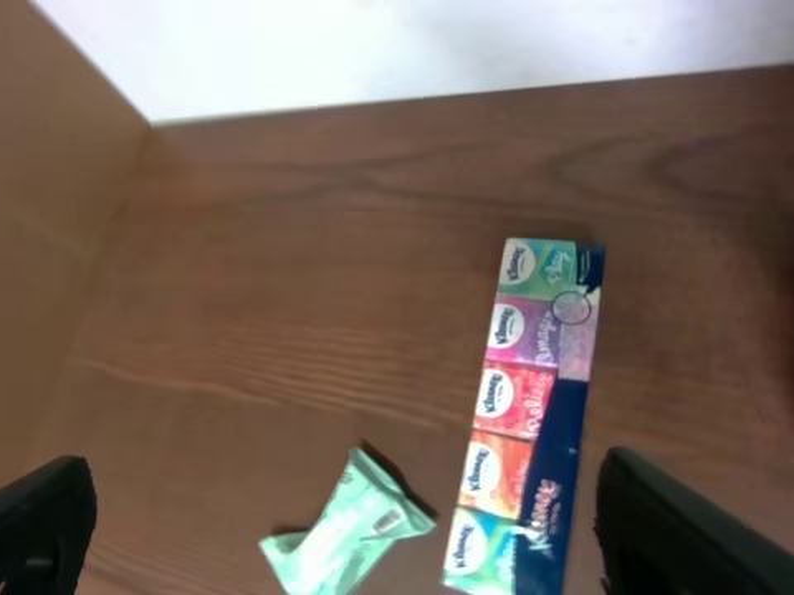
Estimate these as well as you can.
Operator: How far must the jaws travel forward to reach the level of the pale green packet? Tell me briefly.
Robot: Roughly 21.0 cm.
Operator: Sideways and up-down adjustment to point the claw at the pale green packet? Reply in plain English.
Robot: 0.1 cm to the right and 29.0 cm down to line up with the pale green packet.
